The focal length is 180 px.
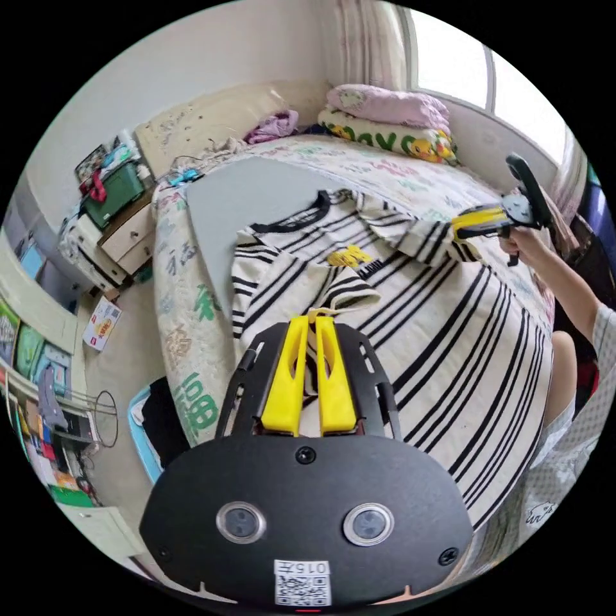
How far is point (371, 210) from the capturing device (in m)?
0.36

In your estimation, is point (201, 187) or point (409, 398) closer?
point (409, 398)

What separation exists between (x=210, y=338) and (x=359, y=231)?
33.7 centimetres

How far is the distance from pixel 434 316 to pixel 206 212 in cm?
63.7

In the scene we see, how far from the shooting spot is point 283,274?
0.29 m

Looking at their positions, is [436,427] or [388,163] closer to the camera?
[436,427]

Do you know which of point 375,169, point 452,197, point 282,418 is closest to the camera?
point 282,418

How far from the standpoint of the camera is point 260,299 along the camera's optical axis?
270 mm

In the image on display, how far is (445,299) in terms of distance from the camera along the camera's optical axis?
0.25m

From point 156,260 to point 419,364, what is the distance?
0.69m

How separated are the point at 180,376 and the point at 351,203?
501 millimetres

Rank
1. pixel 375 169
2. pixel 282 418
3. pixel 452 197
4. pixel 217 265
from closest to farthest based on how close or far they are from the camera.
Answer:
pixel 282 418, pixel 217 265, pixel 452 197, pixel 375 169

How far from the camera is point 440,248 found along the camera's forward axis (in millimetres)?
253

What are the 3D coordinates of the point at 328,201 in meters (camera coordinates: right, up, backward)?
(0.045, 0.265, -0.377)

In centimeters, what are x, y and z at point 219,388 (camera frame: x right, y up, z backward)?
(-12.9, -10.6, -22.5)

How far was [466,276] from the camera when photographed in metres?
0.27

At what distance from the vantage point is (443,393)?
18.4cm

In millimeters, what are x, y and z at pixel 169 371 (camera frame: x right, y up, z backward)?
(-247, -102, -251)

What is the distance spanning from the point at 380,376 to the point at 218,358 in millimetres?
245

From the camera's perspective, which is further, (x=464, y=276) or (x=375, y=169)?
(x=375, y=169)

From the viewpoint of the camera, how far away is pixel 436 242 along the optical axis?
255mm

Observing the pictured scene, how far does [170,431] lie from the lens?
33.0 cm

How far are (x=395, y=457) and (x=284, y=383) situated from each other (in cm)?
5.3
